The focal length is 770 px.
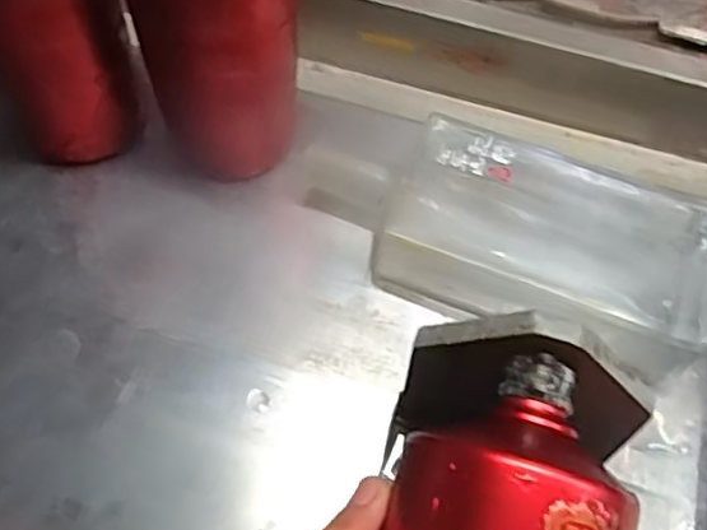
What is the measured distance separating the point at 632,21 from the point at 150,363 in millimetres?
367

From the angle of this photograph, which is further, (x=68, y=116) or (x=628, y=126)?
(x=628, y=126)

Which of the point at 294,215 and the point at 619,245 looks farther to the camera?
the point at 294,215

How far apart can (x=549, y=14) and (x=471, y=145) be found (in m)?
0.146

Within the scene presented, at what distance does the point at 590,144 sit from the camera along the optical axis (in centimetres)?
52.5

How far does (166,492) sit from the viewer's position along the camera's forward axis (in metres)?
0.371

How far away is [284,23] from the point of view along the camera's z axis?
39.0 cm

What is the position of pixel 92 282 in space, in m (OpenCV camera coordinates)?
(-0.144, 0.009, 0.431)

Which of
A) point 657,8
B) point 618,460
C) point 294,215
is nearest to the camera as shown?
point 618,460

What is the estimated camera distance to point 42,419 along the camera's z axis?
390 mm

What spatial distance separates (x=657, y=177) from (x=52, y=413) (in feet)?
1.311

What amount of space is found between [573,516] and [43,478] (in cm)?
25.9

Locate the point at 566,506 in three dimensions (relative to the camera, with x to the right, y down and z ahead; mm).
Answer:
(64, 73, 231)

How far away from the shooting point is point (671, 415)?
15.57 inches

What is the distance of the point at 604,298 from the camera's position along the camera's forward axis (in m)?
0.390

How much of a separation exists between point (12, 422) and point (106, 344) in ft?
0.188

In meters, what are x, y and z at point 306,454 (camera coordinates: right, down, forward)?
(-0.023, 0.093, 0.383)

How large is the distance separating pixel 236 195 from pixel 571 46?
23.5 cm

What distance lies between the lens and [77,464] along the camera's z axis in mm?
378

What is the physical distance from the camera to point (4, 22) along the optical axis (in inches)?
15.87

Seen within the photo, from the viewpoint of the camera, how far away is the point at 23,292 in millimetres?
426

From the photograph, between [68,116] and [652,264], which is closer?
[652,264]

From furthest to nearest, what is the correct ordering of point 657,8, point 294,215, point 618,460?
1. point 657,8
2. point 294,215
3. point 618,460
